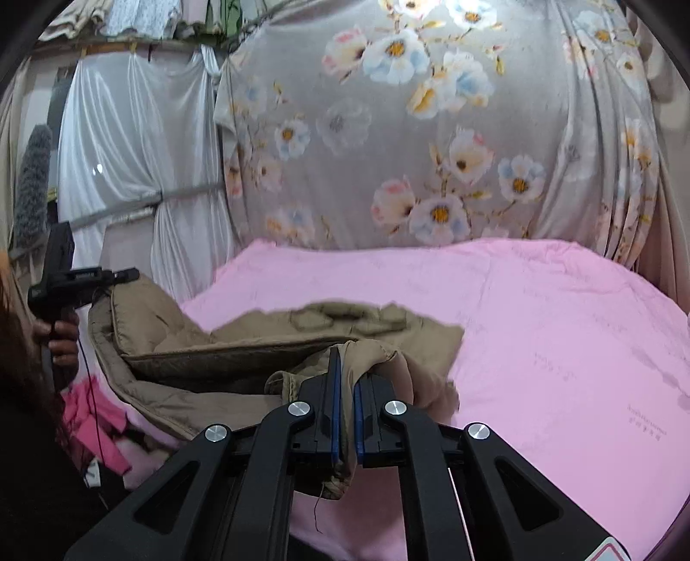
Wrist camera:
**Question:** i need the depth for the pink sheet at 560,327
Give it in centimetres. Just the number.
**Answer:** 41.2

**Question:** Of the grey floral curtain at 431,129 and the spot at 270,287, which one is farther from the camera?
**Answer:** spot at 270,287

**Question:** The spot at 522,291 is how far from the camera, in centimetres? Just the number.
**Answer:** 58.0

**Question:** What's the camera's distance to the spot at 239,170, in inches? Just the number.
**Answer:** 42.3

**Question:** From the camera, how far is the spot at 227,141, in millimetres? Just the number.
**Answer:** 947

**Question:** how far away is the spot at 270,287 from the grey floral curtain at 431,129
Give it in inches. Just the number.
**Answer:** 30.3

